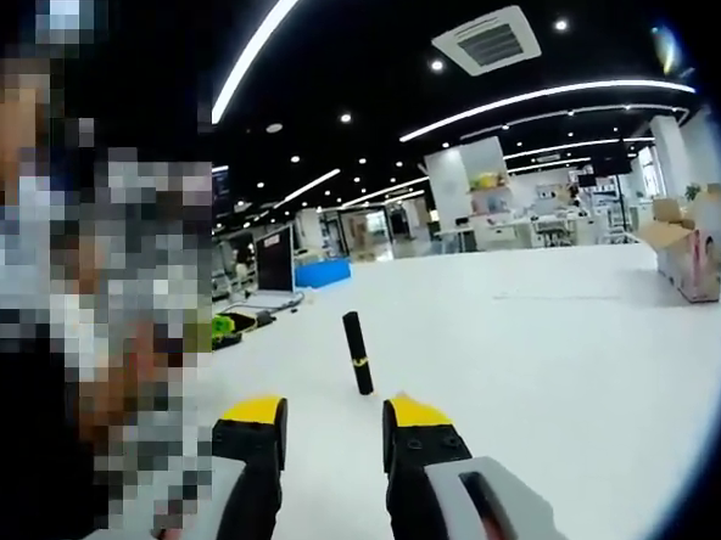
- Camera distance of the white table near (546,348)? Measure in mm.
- 258 mm, roughly.
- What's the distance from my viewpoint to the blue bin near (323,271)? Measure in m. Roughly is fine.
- Roughly 1.08 m.
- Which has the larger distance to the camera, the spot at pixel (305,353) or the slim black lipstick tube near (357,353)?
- The spot at pixel (305,353) is further away.
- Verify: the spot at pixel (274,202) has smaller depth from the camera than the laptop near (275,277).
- No.
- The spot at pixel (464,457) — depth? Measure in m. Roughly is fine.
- The depth is 0.06 m.
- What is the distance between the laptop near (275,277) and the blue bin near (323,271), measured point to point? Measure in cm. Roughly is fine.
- Close to 23 cm.
